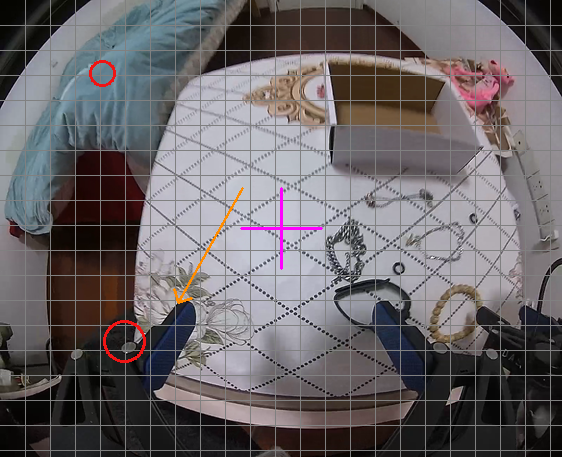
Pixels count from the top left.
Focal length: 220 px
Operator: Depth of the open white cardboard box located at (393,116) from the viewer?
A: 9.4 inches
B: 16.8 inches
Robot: A: 9.4 inches
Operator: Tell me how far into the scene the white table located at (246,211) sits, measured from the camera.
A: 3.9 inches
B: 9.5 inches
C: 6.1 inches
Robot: B: 9.5 inches
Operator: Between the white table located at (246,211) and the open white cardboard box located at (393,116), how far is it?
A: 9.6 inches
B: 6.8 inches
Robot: A: 9.6 inches
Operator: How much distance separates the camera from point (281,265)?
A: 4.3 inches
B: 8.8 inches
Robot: B: 8.8 inches
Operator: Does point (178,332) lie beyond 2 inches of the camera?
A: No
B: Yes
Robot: B: Yes
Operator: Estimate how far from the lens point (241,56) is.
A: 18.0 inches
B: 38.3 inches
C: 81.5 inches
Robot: B: 38.3 inches
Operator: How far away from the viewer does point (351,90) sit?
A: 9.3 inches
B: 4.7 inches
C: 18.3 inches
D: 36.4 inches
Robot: A: 9.3 inches
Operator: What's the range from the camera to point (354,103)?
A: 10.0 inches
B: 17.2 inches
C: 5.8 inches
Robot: A: 10.0 inches
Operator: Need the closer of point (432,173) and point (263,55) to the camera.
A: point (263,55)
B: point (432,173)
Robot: B: point (432,173)
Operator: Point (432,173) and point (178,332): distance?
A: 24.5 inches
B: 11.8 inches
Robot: B: 11.8 inches
